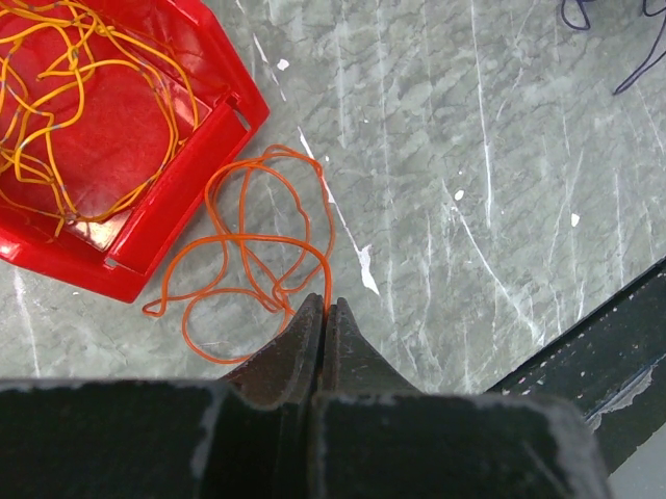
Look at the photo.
Question: The spot at pixel [323, 418] is how far from the camera, in centimeters? Answer in JSON.
Answer: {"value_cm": 3.3}

Question: The spot at pixel [343, 162] is how far from the camera, in centimeters? Answer in JSON.
Answer: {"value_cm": 28.0}

Question: The spot at pixel [271, 233] is how far from the camera, in centimeters? Answer in JSON.
Answer: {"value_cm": 26.6}

Question: The spot at pixel [359, 320] is how far from the camera, in centimeters? Answer in JSON.
Answer: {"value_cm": 28.4}

Question: The spot at pixel [138, 334] is how far from the camera, in centimeters? Answer in JSON.
Answer: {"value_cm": 24.4}

